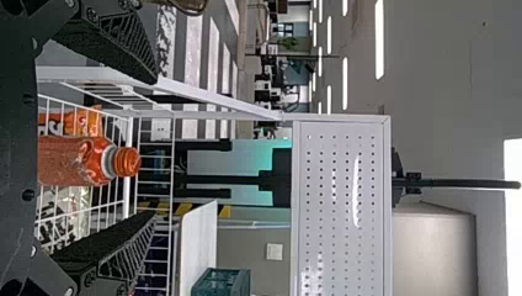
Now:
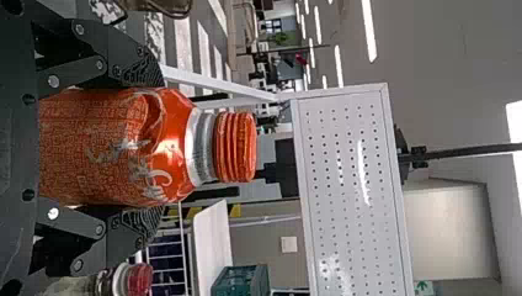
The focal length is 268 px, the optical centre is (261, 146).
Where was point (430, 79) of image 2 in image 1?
[433, 104]
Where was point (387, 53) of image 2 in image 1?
[394, 73]
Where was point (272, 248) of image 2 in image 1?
[257, 253]
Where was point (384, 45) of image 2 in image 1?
[393, 66]
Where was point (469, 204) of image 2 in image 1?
[457, 232]
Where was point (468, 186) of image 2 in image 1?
[458, 215]
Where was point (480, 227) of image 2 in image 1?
[465, 257]
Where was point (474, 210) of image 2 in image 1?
[461, 240]
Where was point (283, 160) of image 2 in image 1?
[279, 170]
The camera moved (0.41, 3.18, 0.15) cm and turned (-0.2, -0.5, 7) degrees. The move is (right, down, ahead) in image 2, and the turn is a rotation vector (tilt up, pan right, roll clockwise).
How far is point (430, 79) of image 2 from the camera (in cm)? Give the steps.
Match in image 1: (433, 104)
Lens distortion: small
Without the rotation = (433, 104) rotated by (0.2, 0.5, -7) degrees = (430, 82)
Shift in y = 82 - 79 = 3 px, too small to triangulate
Estimated depth ≈ 257.7 cm
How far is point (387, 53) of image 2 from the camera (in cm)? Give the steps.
Match in image 1: (394, 73)
Lens distortion: small
Without the rotation = (394, 73) rotated by (0.2, 0.5, -7) degrees = (387, 56)
Shift in y = 56 - 53 = 3 px, too small to triangulate
Estimated depth ≈ 348.4 cm
